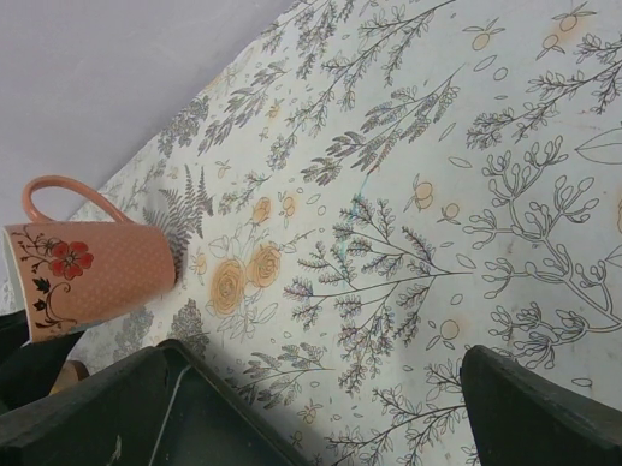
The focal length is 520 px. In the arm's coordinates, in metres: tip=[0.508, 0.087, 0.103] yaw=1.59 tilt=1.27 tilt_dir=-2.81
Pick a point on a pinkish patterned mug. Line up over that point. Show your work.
Pinkish patterned mug: at (89, 269)
Where the gripper would land: (481, 379)
Gap right in the image ≈ -0.247 m
Gap up in the image ≈ 0.090 m
Image right, in the arm's axes = (cos(yaw), sin(yaw)) = (cos(1.59), sin(1.59)) = (-0.019, 1.000)
Image up, in the arm's axes = (-sin(yaw), cos(yaw)) = (-1.000, -0.019)
Move = gap right × image right + gap up × image up = -0.247 × (-0.019, 1.000) + 0.090 × (-1.000, -0.019) = (-0.085, -0.249) m
New position = tip + move = (0.508, 0.087) + (-0.085, -0.249) = (0.423, -0.162) m
Length of the move = √((-0.085)² + (-0.249)²) = 0.263 m
Lined up before the move (within 0.02 m)? 0.263 ≥ 0.02, so no
